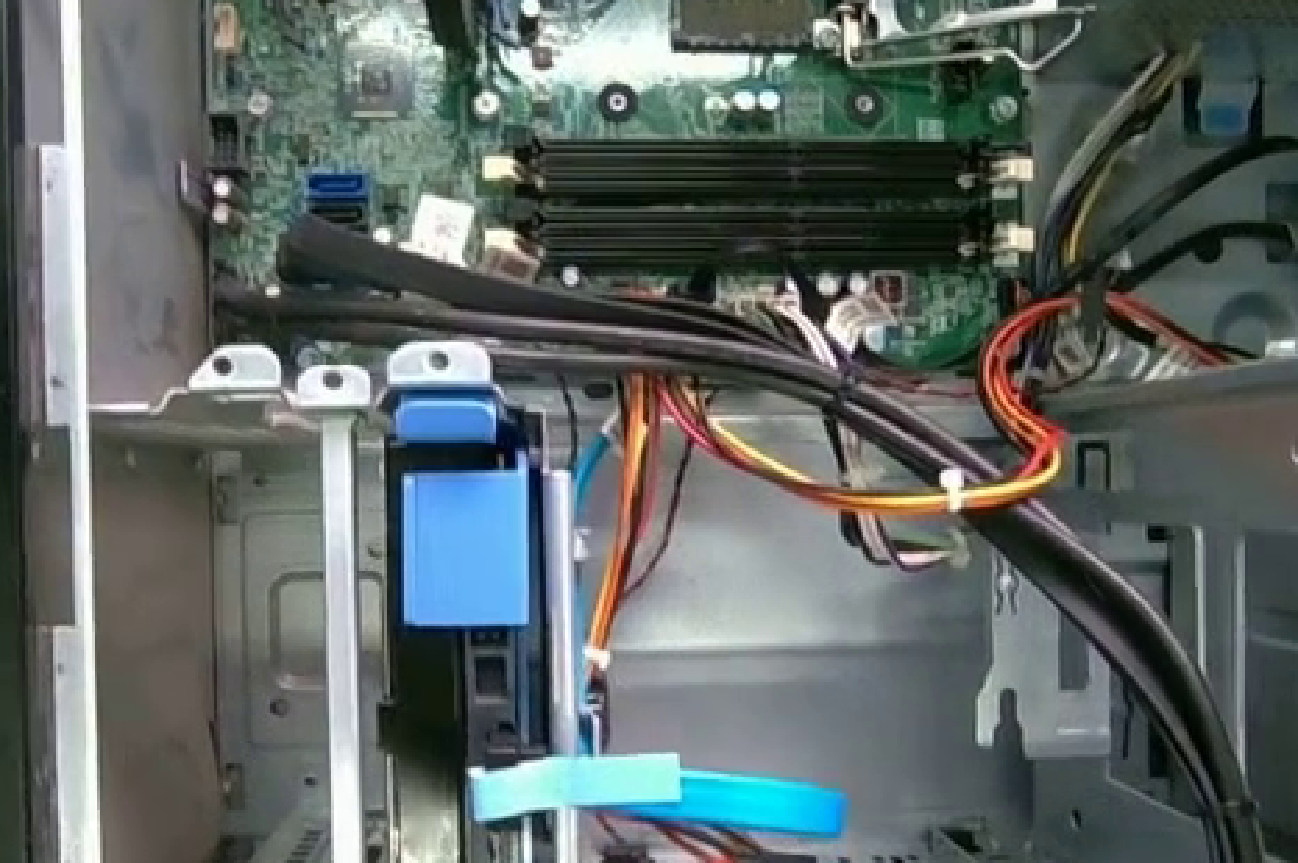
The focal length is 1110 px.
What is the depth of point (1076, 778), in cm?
31.6
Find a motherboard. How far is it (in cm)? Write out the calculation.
Location: (530, 54)
Edge pixels: (210, 98), (1023, 98)
Size in pixels = 1023 - 210 = 813 px
True size ~ 24.5 cm
Depth = focal length * true size / size in pixels = 1110 * 24.5 / 813 = 33.5 cm
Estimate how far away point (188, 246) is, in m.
0.302
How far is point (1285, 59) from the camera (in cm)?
33.4
